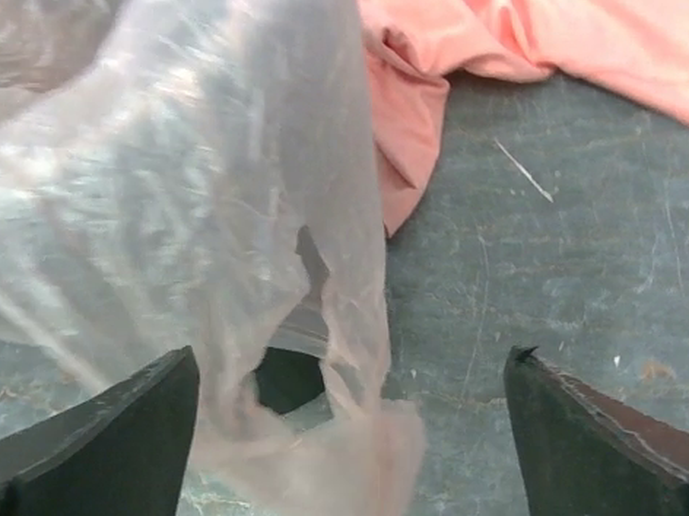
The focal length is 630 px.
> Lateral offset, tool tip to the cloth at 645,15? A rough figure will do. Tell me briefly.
Taken left-right from the claw, the cloth at 645,15 is located 22cm to the right.
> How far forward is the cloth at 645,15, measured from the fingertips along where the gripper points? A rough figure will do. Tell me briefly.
Looking down the gripper's axis, the fingertips are behind the cloth at 645,15 by 38cm.
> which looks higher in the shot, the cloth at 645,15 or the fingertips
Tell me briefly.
The cloth at 645,15 is higher in the shot.
